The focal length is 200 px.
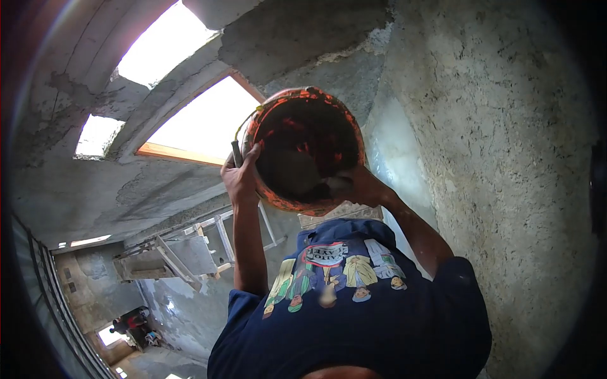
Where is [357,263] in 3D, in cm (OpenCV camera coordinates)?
(8.6, 12.4, 30.4)

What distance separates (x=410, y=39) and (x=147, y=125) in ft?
3.759

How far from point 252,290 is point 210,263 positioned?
3.743 feet

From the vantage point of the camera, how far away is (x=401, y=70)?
0.697 meters

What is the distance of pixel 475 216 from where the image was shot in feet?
1.634

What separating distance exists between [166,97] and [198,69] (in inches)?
7.16

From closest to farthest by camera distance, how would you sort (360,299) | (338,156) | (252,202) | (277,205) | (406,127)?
(360,299) → (252,202) → (277,205) → (338,156) → (406,127)

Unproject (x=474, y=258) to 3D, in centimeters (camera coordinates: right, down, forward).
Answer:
(65.5, 27.2, 50.7)

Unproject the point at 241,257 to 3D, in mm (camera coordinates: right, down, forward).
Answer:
(-132, 138, 363)

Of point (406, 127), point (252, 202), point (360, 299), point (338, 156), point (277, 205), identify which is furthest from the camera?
point (406, 127)

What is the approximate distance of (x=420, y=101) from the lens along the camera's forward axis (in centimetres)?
67.4

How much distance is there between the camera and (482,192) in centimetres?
43.5

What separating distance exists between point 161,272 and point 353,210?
5.573ft

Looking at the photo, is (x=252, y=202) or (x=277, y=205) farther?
(x=277, y=205)

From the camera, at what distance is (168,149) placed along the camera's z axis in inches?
38.37

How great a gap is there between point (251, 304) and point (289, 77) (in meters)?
0.866

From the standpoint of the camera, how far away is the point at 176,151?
106.1 centimetres

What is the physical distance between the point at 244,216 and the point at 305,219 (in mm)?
507

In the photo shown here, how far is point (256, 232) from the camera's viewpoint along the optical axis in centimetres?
36.9

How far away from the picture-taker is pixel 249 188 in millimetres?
343

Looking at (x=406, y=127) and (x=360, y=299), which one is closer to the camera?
(x=360, y=299)

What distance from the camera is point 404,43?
1.787 feet
